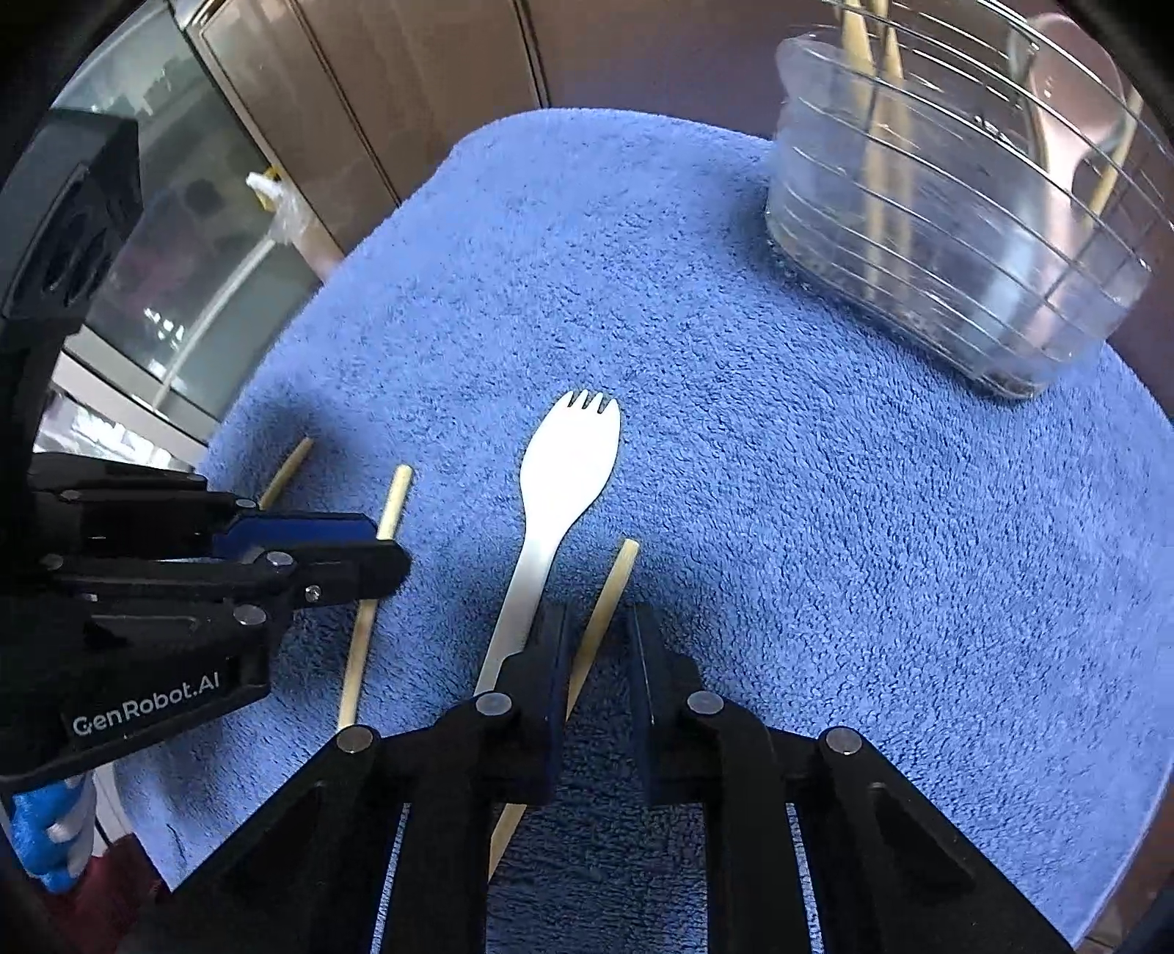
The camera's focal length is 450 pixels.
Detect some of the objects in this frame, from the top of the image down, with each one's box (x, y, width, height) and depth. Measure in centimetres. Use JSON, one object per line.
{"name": "white plastic fork", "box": [475, 391, 146, 303], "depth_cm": 13.5}
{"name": "wooden chopstick", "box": [258, 436, 56, 73], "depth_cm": 14.9}
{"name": "wooden chopstick", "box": [488, 539, 151, 340], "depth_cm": 12.2}

